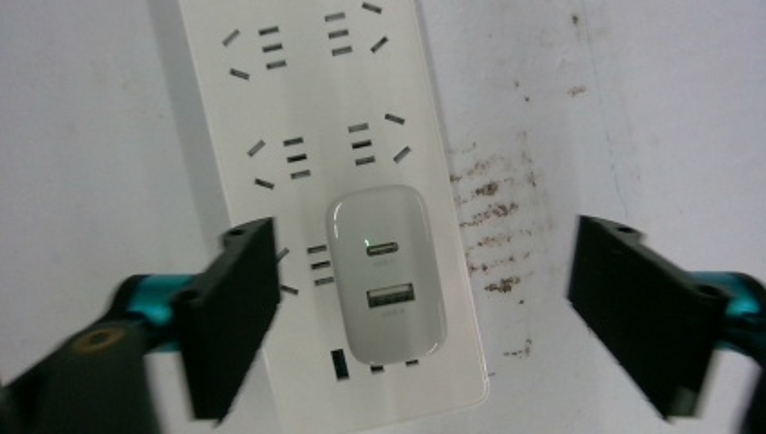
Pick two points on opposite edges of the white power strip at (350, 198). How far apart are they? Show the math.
True size: about 8.5 cm
Opposite edges: (231, 222), (449, 179)
Apparent size = sqrt((449 - 231)^2 + (222 - 179)^2) = 222 px
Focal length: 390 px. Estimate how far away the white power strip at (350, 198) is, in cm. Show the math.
Depth = focal length * true size / apparent size = 390 * 8.5 / 222 = 14.9 cm
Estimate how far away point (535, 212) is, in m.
0.181
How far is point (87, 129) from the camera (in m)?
0.174
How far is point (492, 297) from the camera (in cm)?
18.3
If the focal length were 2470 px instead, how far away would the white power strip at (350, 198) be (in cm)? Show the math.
Depth = focal length * true size / apparent size = 2470 * 8.5 / 222 = 94.6 cm
